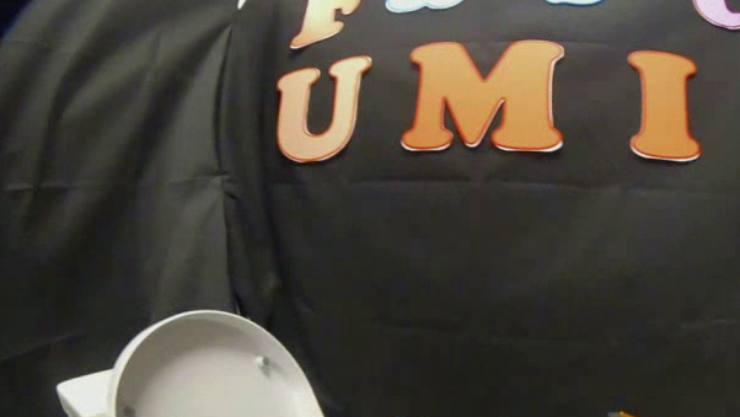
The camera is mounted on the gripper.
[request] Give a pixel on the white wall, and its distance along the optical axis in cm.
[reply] not in view
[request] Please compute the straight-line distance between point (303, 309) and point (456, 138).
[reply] about 75.6 cm
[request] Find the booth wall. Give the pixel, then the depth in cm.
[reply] (583, 298), 83.2 cm
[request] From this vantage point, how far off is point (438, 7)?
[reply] about 107.8 cm
